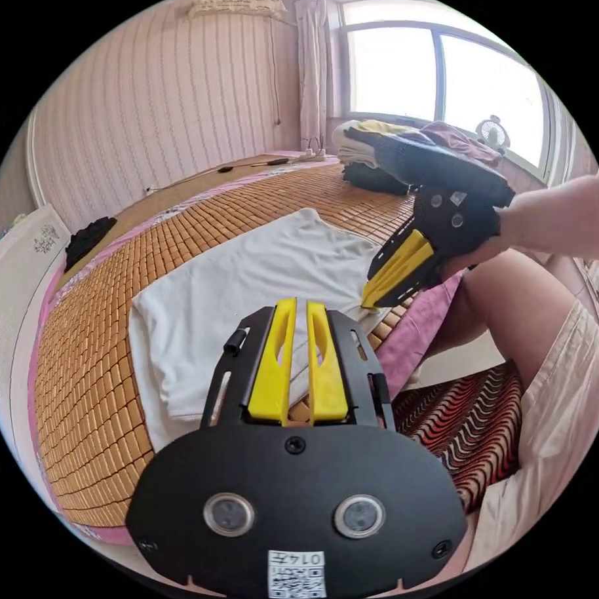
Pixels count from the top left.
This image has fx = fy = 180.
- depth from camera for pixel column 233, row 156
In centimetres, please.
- 137.8 cm or so.
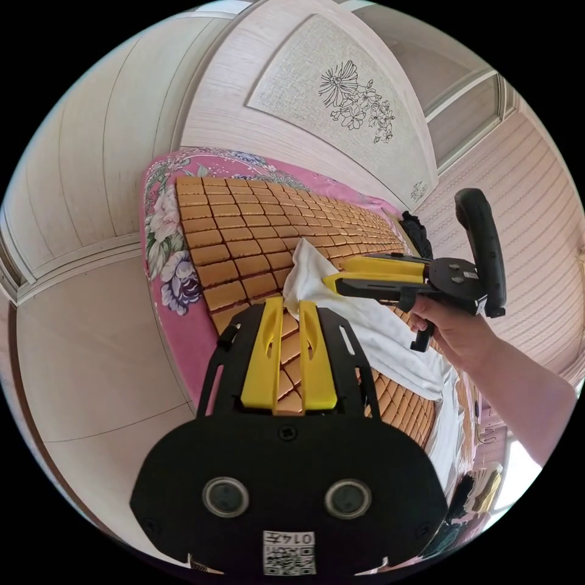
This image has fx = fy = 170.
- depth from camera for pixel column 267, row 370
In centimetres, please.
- 7.2 cm or so.
